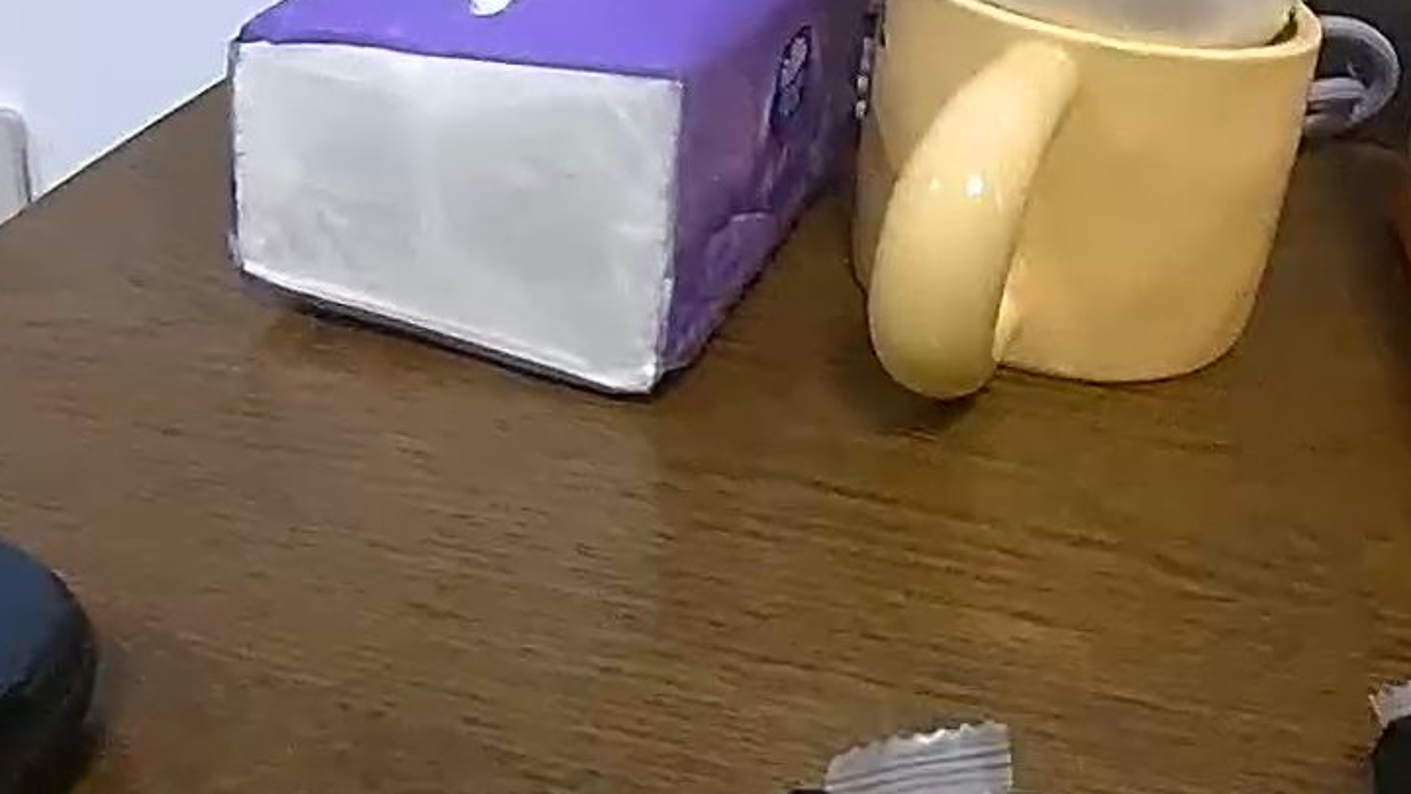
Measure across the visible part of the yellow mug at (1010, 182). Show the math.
Actual size ≈ 9.0 cm
Opposite edges: (860, 155), (1275, 230)
Size in pixels = √((1275 − 860)² + (230 − 155)²) = 422 px
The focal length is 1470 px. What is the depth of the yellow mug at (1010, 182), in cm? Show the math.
Distance = focal length × actual size / size in pixels = 1470 × 9.0 / 422 = 31.4 cm
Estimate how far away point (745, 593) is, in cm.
24.0
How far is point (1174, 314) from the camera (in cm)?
30.5
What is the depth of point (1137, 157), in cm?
28.0
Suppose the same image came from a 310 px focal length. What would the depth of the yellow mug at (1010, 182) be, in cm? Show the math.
Distance = focal length × actual size / size in pixels = 310 × 9.0 / 422 = 6.6 cm
